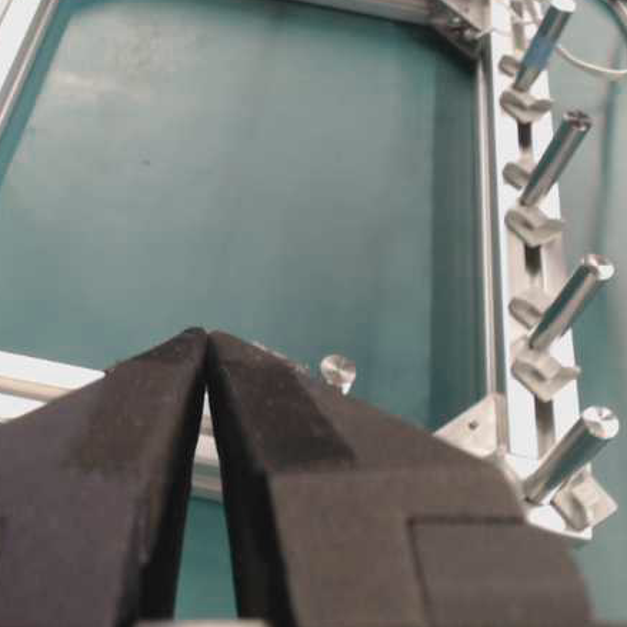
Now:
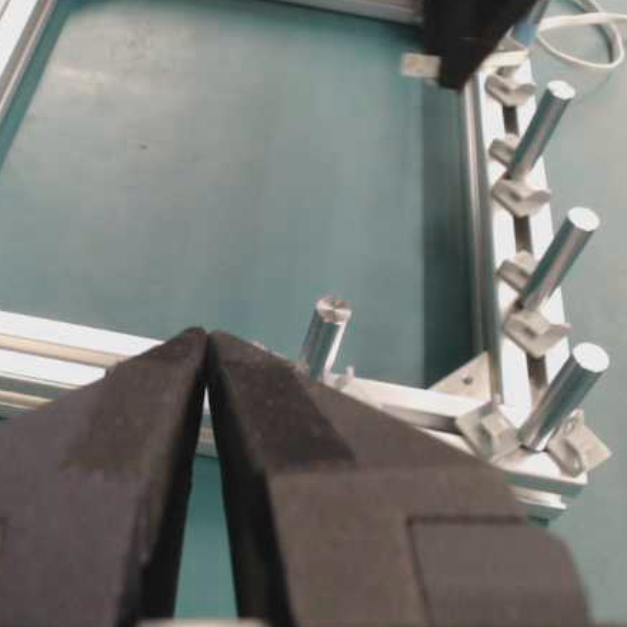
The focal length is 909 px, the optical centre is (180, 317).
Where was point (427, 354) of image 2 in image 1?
[433, 392]
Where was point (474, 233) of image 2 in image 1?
[485, 262]
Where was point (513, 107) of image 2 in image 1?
[528, 124]
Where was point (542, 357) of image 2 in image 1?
[550, 401]
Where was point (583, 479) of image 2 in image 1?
[588, 534]
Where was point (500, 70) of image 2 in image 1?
[517, 84]
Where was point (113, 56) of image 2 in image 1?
[117, 61]
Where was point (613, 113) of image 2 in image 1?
out of view
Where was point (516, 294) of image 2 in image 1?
[525, 332]
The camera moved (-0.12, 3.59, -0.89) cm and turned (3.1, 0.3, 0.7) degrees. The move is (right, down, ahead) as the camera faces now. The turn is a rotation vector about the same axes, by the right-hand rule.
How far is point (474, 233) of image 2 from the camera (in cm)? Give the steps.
In image 1: (485, 262)
Lens distortion: small
With the camera's turn undone = (485, 262) rotated by (-3.1, -0.3, -0.7) degrees = (479, 308)
Shift in y = 308 - 233 = 75 px
Pixels from centre = 308 - 317 = -9 px
Depth = (focal length · move down - pixels from centre · move ahead) / shift = (909 · 3.59 - (-9) · (-0.89)) / 75 = (3263.31 - 8.01) / 75 = 3255.3 / 75 = 43.4 cm
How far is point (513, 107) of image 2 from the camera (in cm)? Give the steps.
In image 1: (528, 124)
Lens distortion: small
With the camera's turn undone = (528, 124) rotated by (-3.1, -0.3, -0.7) degrees = (517, 171)
Shift in y = 171 - 107 = 64 px
Pixels from centre = 171 - 317 = -146 px
Depth = (focal length · move down - pixels from centre · move ahead) / shift = (909 · 3.59 - (-146) · (-0.89)) / 64 = (3263.31 - 129.94) / 64 = 3133.37 / 64 = 49.0 cm
